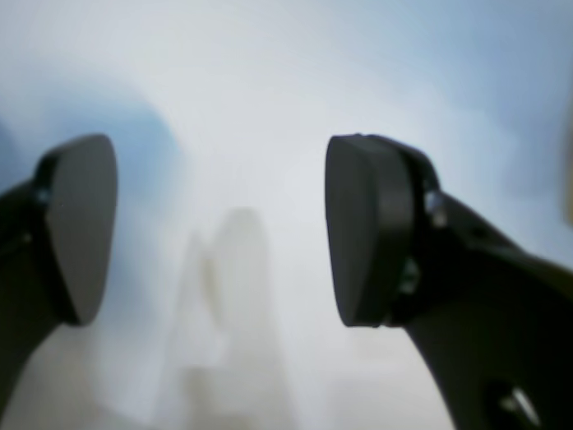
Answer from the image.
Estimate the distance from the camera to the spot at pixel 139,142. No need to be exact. 168 mm.
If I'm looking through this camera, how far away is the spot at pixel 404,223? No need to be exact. It's roughly 78 mm from the lens.
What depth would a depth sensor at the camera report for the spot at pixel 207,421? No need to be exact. I'd say 165 mm.
